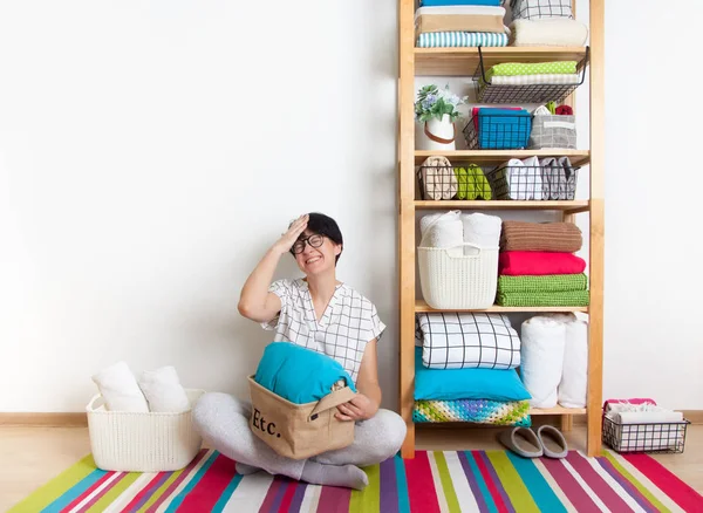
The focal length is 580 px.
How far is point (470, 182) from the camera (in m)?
2.152
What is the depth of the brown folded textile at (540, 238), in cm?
214.8
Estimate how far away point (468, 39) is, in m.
2.131
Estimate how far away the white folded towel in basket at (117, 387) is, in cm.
208.2
